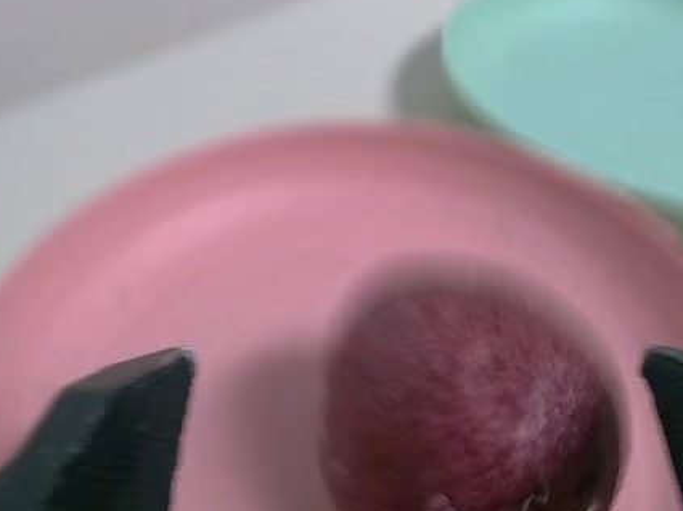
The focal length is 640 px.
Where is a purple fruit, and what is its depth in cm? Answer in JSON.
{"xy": [473, 421], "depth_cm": 9.6}
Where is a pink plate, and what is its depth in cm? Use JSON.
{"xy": [106, 346], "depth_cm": 17.8}
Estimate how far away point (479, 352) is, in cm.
10.2
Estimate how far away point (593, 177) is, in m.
0.203
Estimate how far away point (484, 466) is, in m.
0.094
